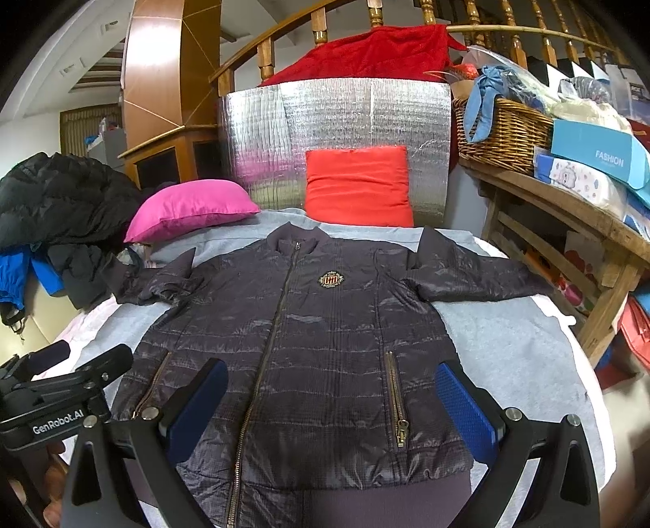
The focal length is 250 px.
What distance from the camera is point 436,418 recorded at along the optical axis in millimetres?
212

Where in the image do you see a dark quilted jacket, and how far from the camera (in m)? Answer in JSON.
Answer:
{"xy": [309, 333], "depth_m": 0.345}

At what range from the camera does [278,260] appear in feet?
1.772

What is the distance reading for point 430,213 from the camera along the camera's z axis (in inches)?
39.39

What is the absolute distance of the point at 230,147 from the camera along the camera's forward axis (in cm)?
94.6

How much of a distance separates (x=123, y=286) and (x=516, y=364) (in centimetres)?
84.3

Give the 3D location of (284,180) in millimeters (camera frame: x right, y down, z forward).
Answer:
(-197, -459, 1033)

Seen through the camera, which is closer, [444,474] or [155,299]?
[444,474]

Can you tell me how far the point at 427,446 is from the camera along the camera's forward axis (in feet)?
0.617

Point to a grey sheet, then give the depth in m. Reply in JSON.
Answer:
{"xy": [512, 337], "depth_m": 0.324}

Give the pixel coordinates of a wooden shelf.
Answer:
[568, 204]

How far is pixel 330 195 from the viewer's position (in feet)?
2.853

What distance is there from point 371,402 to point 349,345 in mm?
93

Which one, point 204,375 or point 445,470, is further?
point 445,470

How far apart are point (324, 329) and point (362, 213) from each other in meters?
0.588

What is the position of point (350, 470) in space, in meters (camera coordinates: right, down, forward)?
(0.019, 0.162, 0.178)

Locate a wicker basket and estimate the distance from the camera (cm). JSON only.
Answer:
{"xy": [499, 130], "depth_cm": 47.0}

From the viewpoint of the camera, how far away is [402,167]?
2.838ft

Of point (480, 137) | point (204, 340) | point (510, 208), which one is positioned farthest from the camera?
point (510, 208)

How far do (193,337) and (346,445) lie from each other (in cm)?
27.6

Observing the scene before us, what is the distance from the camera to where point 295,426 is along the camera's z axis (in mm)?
218
